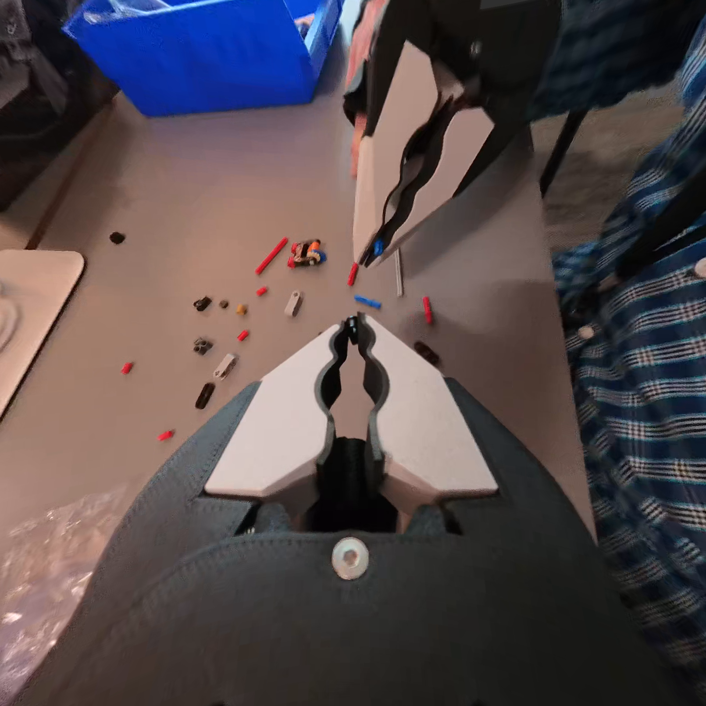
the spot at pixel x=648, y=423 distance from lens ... 0.168 m
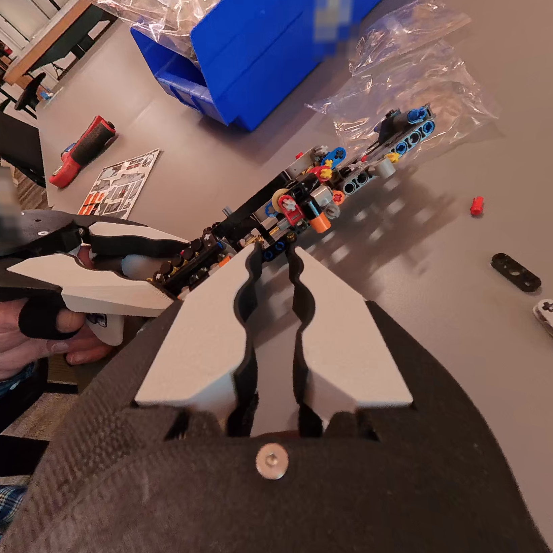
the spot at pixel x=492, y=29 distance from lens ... 0.210 m
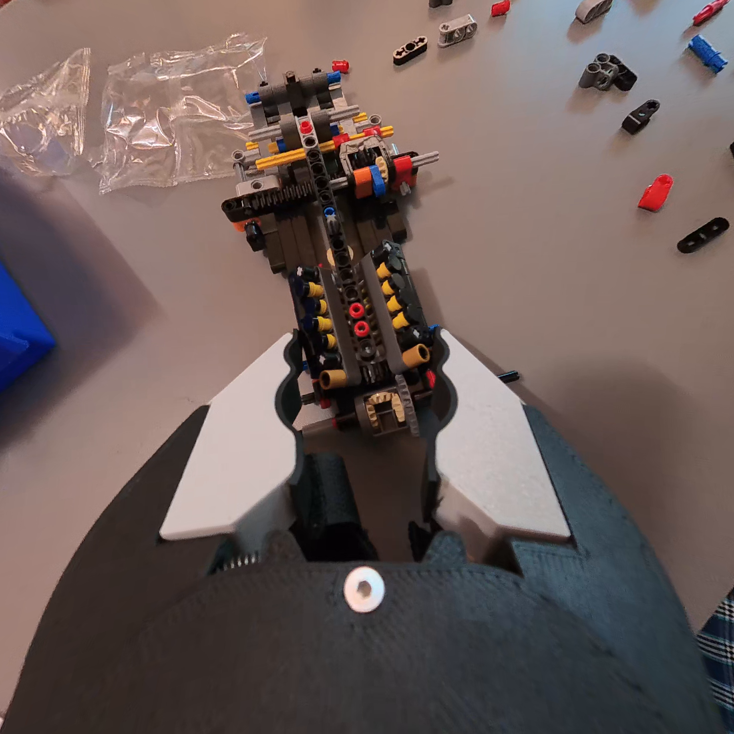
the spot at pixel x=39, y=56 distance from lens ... 0.236 m
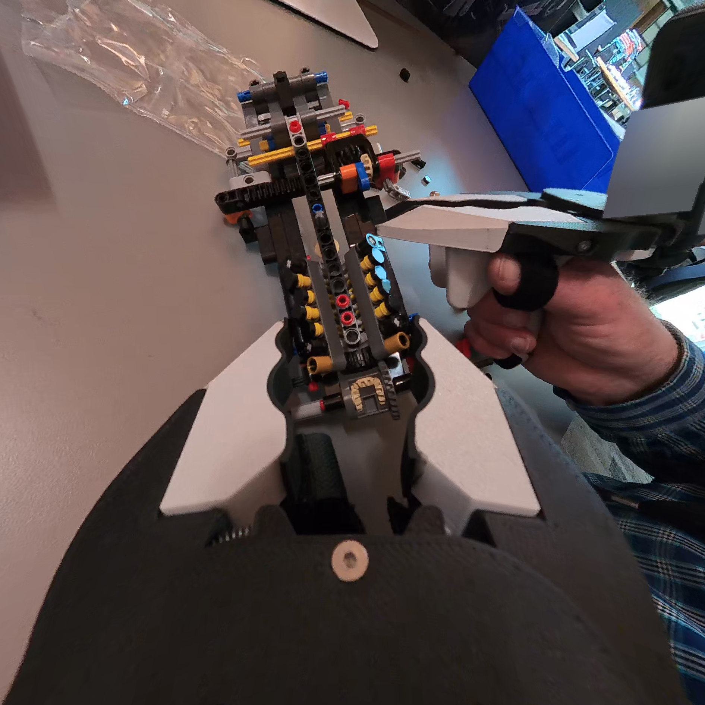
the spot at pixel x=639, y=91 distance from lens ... 3.212 m
